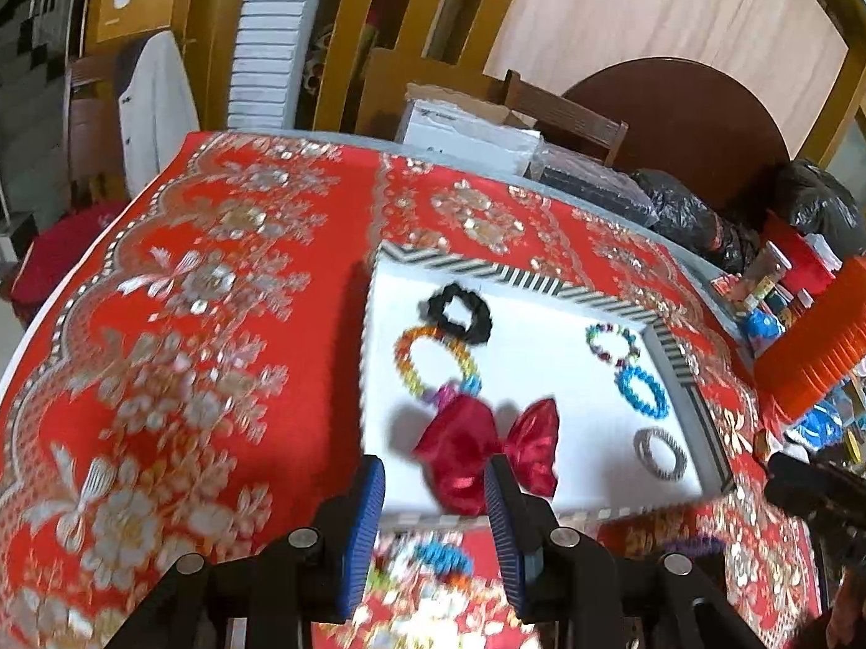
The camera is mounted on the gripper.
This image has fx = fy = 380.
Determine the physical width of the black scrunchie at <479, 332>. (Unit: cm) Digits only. 5.8
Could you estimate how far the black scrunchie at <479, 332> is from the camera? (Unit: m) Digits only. 0.317
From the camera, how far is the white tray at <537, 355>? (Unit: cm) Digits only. 33.0
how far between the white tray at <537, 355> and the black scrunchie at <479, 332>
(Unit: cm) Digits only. 5.8
